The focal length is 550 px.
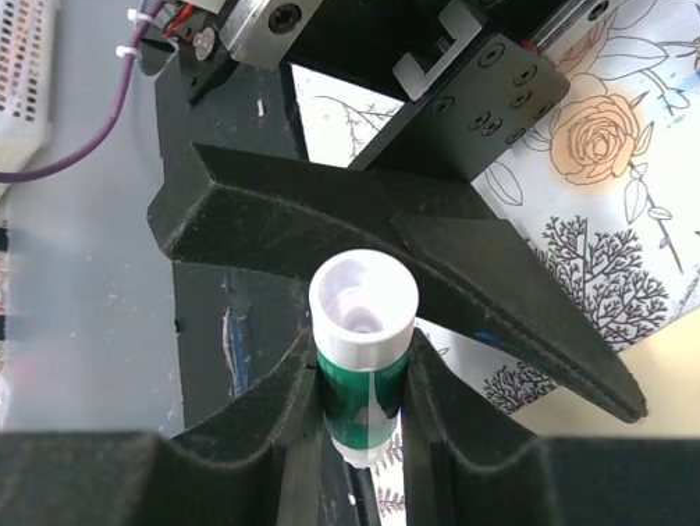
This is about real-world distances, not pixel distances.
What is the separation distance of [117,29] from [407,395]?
1.520ft

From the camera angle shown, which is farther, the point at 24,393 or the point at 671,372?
the point at 24,393

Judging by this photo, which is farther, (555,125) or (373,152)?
(555,125)

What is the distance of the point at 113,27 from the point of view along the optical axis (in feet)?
1.556

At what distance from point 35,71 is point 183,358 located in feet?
1.378

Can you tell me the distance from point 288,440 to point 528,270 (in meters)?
0.088

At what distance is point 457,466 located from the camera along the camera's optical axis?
0.060 metres

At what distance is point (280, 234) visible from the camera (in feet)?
0.334

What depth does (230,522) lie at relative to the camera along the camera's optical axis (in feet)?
0.166

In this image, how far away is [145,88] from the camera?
404 mm

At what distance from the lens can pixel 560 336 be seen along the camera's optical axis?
12.6cm

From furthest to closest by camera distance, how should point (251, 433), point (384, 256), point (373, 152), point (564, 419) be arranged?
point (564, 419)
point (373, 152)
point (384, 256)
point (251, 433)

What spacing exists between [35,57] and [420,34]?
58.1 centimetres

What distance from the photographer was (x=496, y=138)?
0.152 m

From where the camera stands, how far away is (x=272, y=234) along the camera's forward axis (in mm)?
101

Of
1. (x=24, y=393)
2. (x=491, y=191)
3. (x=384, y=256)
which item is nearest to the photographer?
(x=384, y=256)

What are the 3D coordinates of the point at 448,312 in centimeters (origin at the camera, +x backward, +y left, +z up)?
(-11.9, -2.2, -1.1)

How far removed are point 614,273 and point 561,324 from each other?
2.9cm

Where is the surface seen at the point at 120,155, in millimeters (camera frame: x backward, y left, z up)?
(-423, 175, 82)

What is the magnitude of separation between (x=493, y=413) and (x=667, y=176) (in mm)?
93

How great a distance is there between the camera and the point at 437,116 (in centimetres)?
12.7

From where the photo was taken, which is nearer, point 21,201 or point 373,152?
point 373,152

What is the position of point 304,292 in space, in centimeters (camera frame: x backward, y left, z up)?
(-24.3, 2.0, -1.3)
